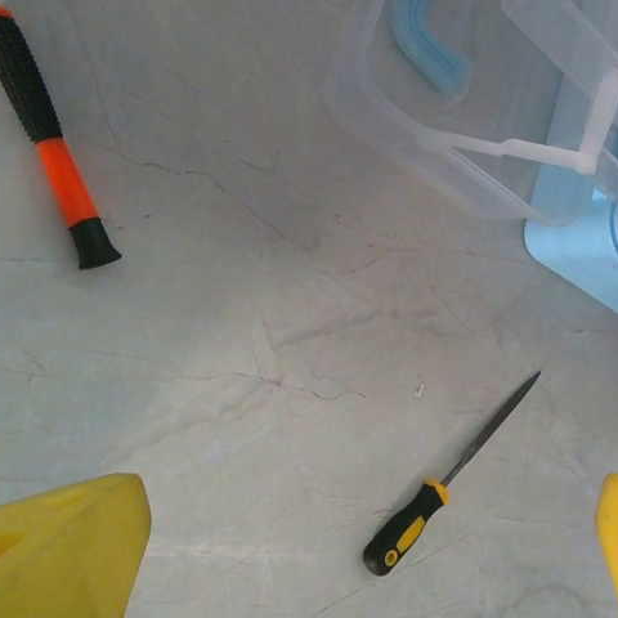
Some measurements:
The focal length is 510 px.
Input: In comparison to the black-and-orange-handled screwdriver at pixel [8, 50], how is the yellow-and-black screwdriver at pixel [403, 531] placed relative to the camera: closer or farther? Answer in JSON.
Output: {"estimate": "farther"}
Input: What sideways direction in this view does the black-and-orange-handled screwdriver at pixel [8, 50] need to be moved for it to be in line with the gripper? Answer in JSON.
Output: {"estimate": "right"}
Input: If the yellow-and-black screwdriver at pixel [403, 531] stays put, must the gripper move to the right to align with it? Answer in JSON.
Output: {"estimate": true}
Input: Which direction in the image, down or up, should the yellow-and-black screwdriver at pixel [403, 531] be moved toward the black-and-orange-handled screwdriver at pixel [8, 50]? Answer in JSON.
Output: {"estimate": "up"}
